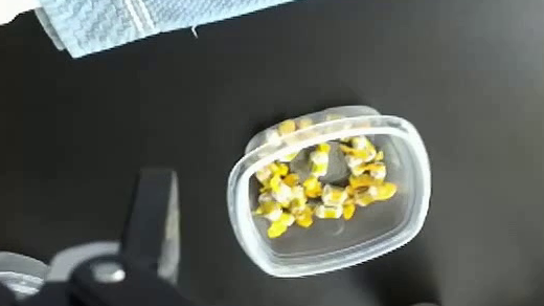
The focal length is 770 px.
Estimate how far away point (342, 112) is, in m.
0.69
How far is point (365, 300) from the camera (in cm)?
92.0
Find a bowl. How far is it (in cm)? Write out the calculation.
Position in the image: (332, 206)
Edges: (230, 215), (428, 165)
Size in pixels = √((428 - 230)² + (215 - 165)²) = 204 px
True size ≈ 18.9 cm
Depth = focal length · true size / size in pixels = 770 · 18.9 / 204 = 71.3 cm
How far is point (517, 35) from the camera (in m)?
0.69
